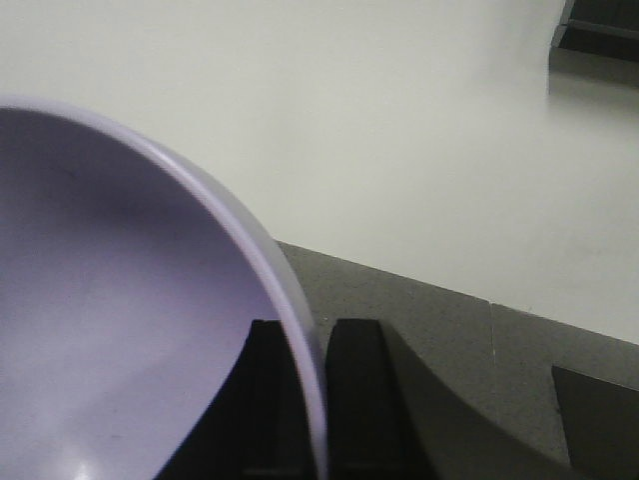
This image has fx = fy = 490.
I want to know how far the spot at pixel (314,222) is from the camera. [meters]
I'd say 0.676 meters.
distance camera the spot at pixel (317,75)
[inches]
23.7 inches.
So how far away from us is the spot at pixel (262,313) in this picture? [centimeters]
About 14.5 centimeters from the camera.
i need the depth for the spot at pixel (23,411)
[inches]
Approximately 6.3 inches.
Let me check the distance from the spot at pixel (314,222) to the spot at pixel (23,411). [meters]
Somewhere around 0.528 meters.
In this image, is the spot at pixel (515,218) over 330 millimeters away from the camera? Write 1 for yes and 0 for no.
1
